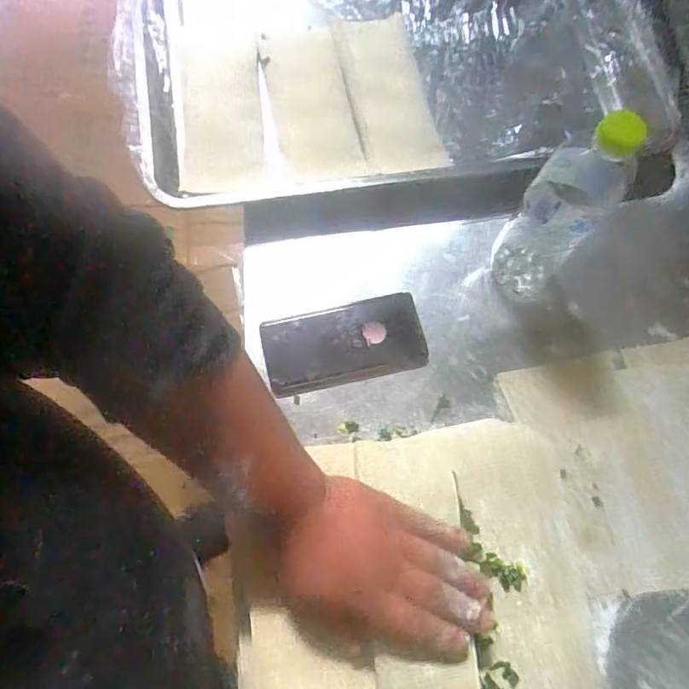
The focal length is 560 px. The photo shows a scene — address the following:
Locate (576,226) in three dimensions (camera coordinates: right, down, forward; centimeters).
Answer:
(23.6, -12.0, 57.0)

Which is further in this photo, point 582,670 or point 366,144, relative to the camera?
point 366,144

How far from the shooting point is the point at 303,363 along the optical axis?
1.890ft

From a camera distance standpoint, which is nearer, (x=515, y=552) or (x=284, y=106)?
(x=515, y=552)

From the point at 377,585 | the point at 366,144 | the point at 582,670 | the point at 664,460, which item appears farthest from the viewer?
the point at 366,144

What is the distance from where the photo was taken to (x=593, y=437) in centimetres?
57.3

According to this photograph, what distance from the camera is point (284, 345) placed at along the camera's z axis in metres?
0.58

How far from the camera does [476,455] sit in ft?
1.64

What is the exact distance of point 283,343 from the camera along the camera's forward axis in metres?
0.58

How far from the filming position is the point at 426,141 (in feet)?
2.13

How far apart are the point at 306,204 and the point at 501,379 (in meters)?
0.28

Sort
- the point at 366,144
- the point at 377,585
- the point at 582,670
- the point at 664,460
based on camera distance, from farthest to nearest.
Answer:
1. the point at 366,144
2. the point at 664,460
3. the point at 582,670
4. the point at 377,585

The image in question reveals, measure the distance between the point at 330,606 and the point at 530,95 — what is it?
58.4 cm

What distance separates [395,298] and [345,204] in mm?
117

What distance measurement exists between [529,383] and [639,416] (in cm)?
11.8

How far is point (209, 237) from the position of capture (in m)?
0.60

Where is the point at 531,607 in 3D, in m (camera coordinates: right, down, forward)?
(0.155, 0.218, 0.465)

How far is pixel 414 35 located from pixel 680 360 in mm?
513

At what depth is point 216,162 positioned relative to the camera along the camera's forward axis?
64.8cm

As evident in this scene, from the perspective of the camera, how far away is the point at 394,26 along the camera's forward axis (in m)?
0.73

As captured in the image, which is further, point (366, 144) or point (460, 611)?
point (366, 144)

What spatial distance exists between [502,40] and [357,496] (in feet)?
1.99

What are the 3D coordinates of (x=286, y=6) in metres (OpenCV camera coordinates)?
(-0.079, -0.460, 0.763)
